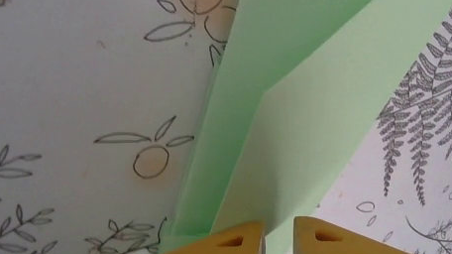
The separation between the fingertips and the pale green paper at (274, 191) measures 11 mm.
